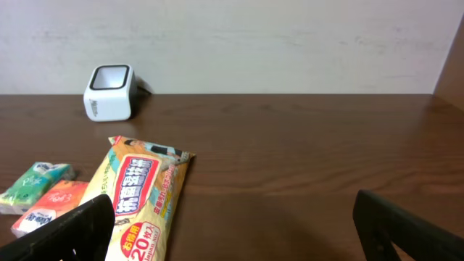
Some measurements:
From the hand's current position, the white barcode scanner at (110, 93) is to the left.
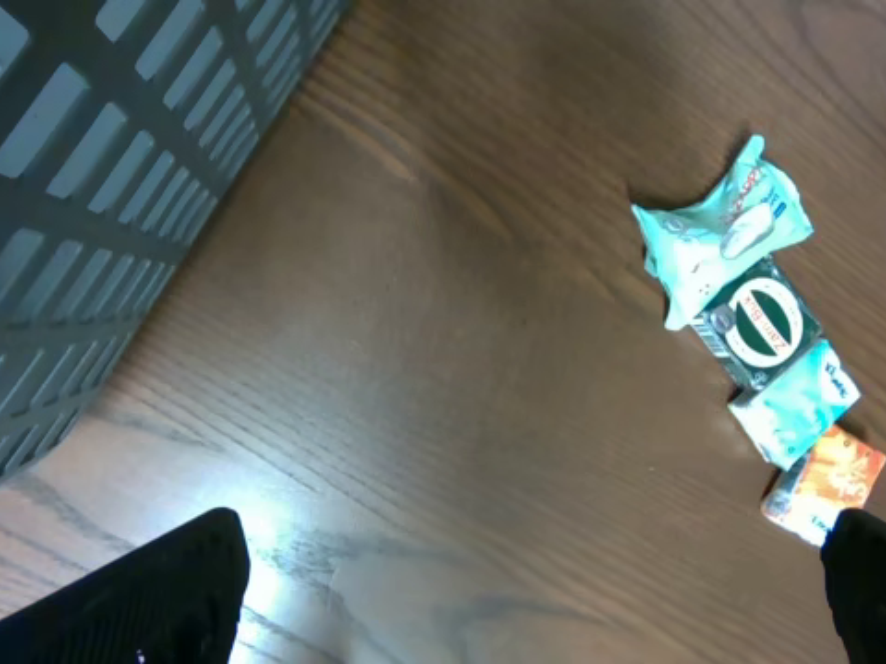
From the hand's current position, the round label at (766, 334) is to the right.
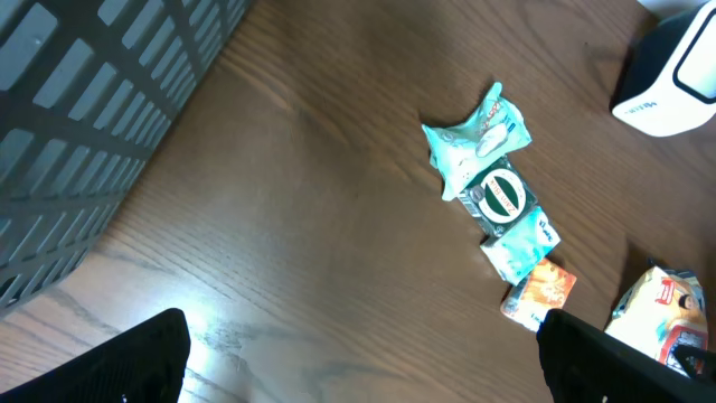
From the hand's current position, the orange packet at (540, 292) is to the right.
